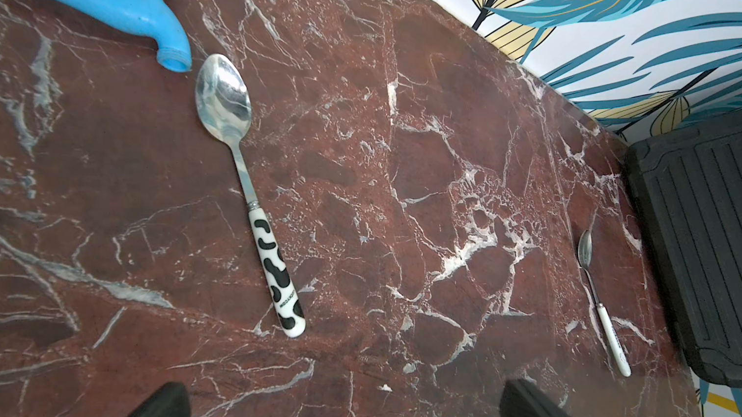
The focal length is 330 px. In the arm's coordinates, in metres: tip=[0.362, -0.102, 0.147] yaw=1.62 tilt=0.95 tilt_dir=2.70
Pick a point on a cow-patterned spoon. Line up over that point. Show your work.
Cow-patterned spoon: at (277, 265)
Spot straight below the gripper: (226, 359)
Gap right in the picture ≈ 0.023 m
Gap up in the picture ≈ 0.053 m
Picture right, in the arm's axes = (cos(yaw), sin(yaw)) = (cos(1.62), sin(1.62)) = (-0.049, 0.999)
Picture up, in the arm's axes = (-sin(yaw), cos(yaw)) = (-0.999, -0.049)
Move = gap right × picture right + gap up × picture up = 0.023 × (-0.049, 0.999) + 0.053 × (-0.999, -0.049) = (-0.054, 0.020) m
Goal = tip + move = (0.362, -0.102) + (-0.054, 0.020) = (0.308, -0.082) m
Length of the move = √((-0.054)² + 0.020²) = 0.058 m
Lined up before the move (within 0.02 m)? 0.058 ≥ 0.02, so no
